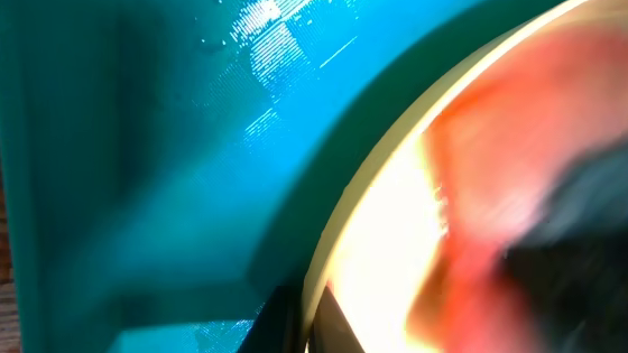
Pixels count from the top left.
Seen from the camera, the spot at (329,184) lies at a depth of 8.9 cm.
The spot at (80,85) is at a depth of 6.5 cm.
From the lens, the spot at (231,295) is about 9.0 cm away.
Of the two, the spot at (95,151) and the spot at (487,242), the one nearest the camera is the spot at (95,151).
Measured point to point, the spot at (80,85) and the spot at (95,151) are 1.3 cm apart.
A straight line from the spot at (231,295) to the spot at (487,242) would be 7.8 cm long.
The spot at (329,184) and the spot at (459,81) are 3.9 cm apart.
